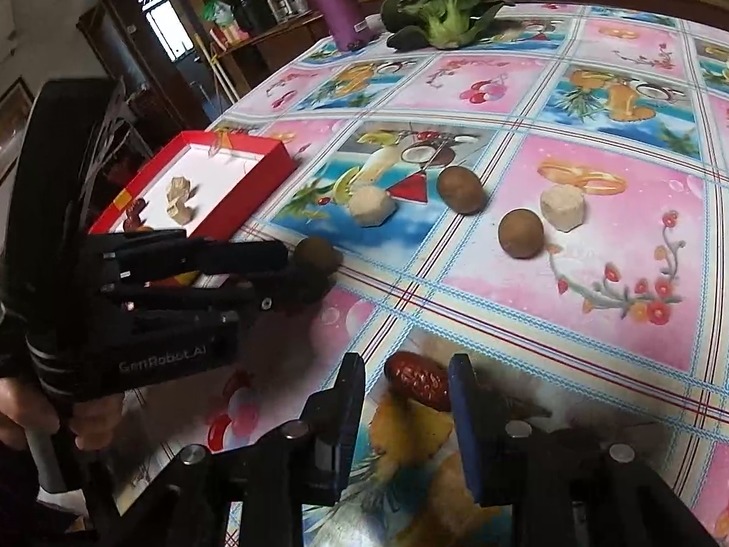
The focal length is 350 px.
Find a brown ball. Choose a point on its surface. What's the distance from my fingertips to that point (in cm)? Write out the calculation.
Where the fingertips would meet: at (408, 368), depth ≈ 12.9 cm
Brown ball: at (521, 238), depth ≈ 14.4 cm
Forward = object depth − fingertip depth = 14.4 − 12.9 = 1.5 cm
Right of the fingertips ≈ 4.9 cm
Down from the fingertips ≈ -5.1 cm
Total distance = √(forward² + right² + down²) = √(1.5² + 4.9² + (-5.1)²) = 7.2 cm
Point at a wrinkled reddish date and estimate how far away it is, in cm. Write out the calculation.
Position in the image: (411, 374)
Edges: (412, 398), (430, 359)
Apparent span = √((430 − 412)² + (398 − 359)²) = 43 px
Physical span ≈ 1.7 cm
Depth = focal length × physical span ÷ apparent span = 350 × 1.7 ÷ 43 = 13.8 cm
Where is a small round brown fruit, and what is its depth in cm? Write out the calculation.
Position in the image: (314, 254)
Edges: (295, 247), (341, 262)
Apparent span = √((341 − 295)² + (262 − 247)²) = 48 px
Physical span ≈ 2.6 cm
Depth = focal length × physical span ÷ apparent span = 350 × 2.6 ÷ 48 = 19.0 cm
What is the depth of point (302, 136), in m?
0.301
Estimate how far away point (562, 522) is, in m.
0.047
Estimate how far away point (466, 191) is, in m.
0.168
